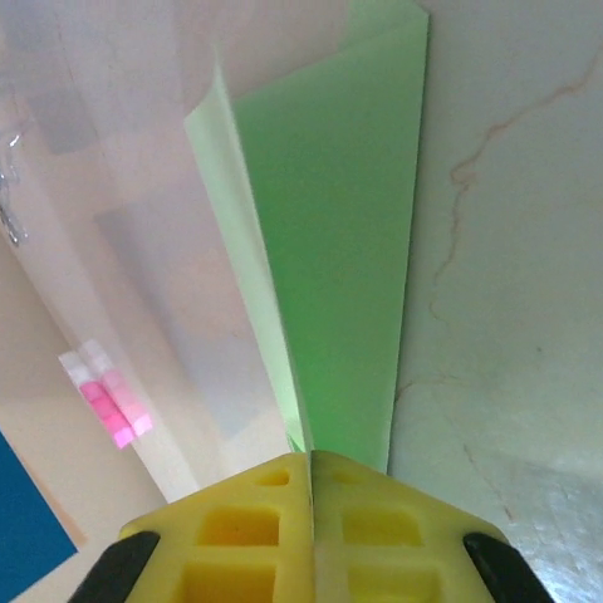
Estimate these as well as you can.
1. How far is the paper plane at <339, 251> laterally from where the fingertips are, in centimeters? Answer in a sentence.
The off-center distance of the paper plane at <339, 251> from the gripper centerline is 0.5 centimeters right.
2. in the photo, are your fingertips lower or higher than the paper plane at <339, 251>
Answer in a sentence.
In the photo, the fingertips appear lower than the paper plane at <339, 251>.
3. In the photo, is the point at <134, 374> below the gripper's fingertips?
No.
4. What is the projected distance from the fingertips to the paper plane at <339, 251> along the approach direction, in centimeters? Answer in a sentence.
Looking down the gripper's axis, the fingertips are behind the paper plane at <339, 251> by 1.2 centimeters.
